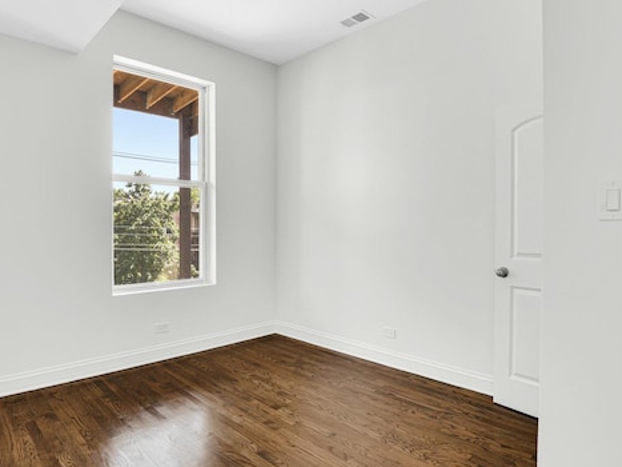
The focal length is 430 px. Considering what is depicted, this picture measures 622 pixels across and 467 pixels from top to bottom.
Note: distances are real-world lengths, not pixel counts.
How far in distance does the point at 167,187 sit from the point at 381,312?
7.41 feet

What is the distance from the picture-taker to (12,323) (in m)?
2.95

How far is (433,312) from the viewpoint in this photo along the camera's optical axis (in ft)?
11.0

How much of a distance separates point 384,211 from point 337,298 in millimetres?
978

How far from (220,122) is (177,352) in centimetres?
222

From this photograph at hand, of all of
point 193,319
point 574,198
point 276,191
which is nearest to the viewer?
point 574,198

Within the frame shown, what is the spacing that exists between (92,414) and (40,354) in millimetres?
763

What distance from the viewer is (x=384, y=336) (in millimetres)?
3705

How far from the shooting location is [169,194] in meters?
3.95

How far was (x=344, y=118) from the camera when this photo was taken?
13.1 feet

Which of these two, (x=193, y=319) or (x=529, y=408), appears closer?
(x=529, y=408)

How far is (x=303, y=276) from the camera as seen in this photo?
4421mm

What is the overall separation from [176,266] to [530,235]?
9.68ft

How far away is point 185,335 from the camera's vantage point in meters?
3.92

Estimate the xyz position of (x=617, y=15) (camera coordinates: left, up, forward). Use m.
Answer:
(-0.93, 0.66, 1.31)

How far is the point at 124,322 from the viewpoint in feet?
11.5

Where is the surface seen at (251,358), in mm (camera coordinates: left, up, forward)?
(541, -1117, 3823)

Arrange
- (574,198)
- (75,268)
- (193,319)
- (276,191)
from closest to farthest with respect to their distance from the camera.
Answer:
(574,198), (75,268), (193,319), (276,191)

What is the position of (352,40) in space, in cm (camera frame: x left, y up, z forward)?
(-38, 177, 392)

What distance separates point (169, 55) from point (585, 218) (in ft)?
11.7

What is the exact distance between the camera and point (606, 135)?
4.39 ft

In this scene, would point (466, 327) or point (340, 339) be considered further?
point (340, 339)

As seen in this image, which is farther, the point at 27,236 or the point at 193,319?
the point at 193,319
